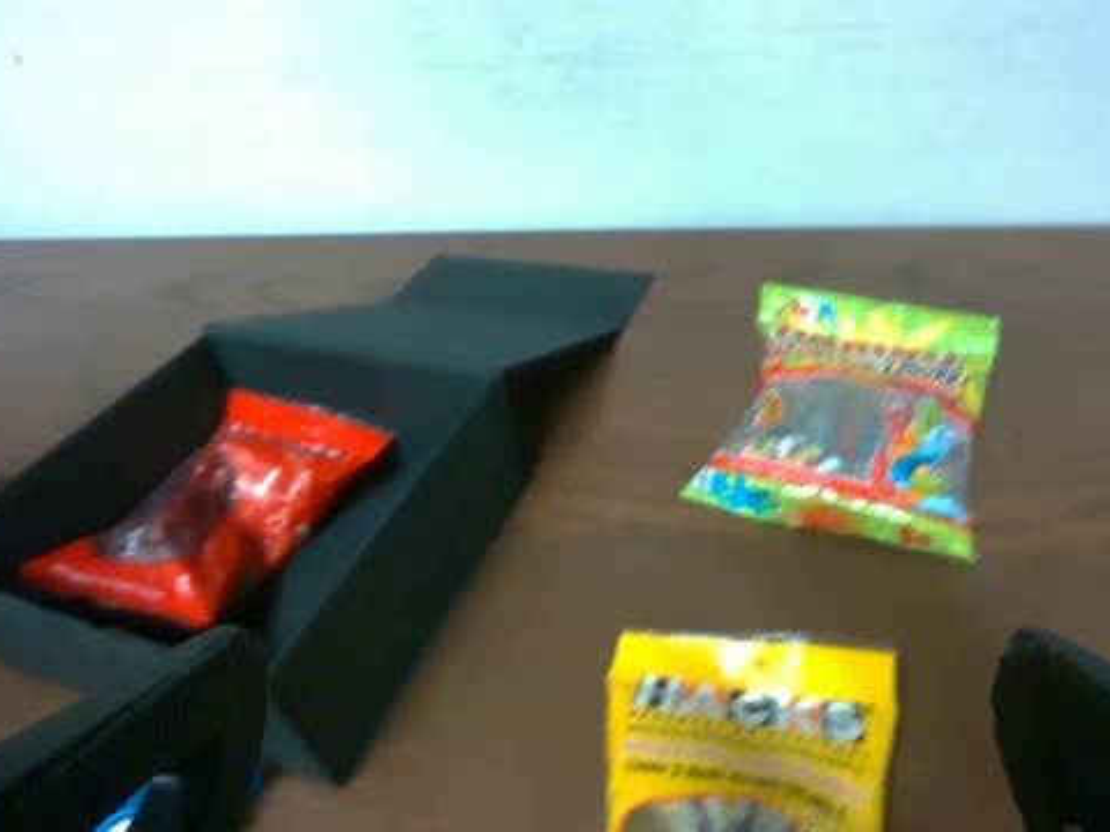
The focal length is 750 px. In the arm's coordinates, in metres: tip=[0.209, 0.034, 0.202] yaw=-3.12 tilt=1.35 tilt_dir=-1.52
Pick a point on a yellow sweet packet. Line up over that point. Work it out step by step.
Yellow sweet packet: pixel (750, 717)
Going straight down, the gripper lands: below the picture
Error right in the picture ~ 0.027 m
Error up in the picture ~ 0.101 m
Picture right, in the arm's axes = (cos(yaw), sin(yaw)) = (cos(-3.12), sin(-3.12)) = (-1.000, -0.022)
Picture up, in the arm's axes = (-sin(yaw), cos(yaw)) = (0.022, -1.000)
Move = error right * picture right + error up * picture up = 0.027 * (-1.000, -0.022) + 0.101 * (0.022, -1.000) = (-0.025, -0.102) m
Target = tip + move = (0.209, 0.034) + (-0.025, -0.102) = (0.184, -0.068) m
Distance to move = sqrt((-0.025)**2 + (-0.102)**2) = 0.105 m
Lined up to begin with (within 0.02 m)? 0.105 >= 0.02, so no
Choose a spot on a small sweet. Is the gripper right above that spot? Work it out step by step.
Small sweet: pixel (842, 461)
Going straight down, the gripper lands: below the picture
Error right in the picture ~ 0.087 m
Error up in the picture ~ 0.223 m
Picture right, in the arm's axes = (cos(yaw), sin(yaw)) = (cos(-3.12), sin(-3.12)) = (-1.000, -0.022)
Picture up, in the arm's axes = (-sin(yaw), cos(yaw)) = (0.022, -1.000)
Move = error right * picture right + error up * picture up = 0.087 * (-1.000, -0.022) + 0.223 * (0.022, -1.000) = (-0.082, -0.225) m
Target = tip + move = (0.209, 0.034) + (-0.082, -0.225) = (0.127, -0.191) m
Distance to move = sqrt((-0.082)**2 + (-0.225)**2) = 0.239 m
Lined up (within 0.02 m)? 0.239 >= 0.02, so no
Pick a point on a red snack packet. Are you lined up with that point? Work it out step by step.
Red snack packet: pixel (220, 523)
Going straight down, the gripper lands: below the picture
Error right in the picture ~ -0.215 m
Error up in the picture ~ 0.198 m
Picture right, in the arm's axes = (cos(yaw), sin(yaw)) = (cos(-3.12), sin(-3.12)) = (-1.000, -0.022)
Picture up, in the arm's axes = (-sin(yaw), cos(yaw)) = (0.022, -1.000)
Move = error right * picture right + error up * picture up = -0.215 * (-1.000, -0.022) + 0.198 * (0.022, -1.000) = (0.219, -0.193) m
Target = tip + move = (0.209, 0.034) + (0.219, -0.193) = (0.428, -0.159) m
Distance to move = sqrt(0.219**2 + (-0.193)**2) = 0.292 m
Lined up (within 0.02 m)? 0.292 >= 0.02, so no
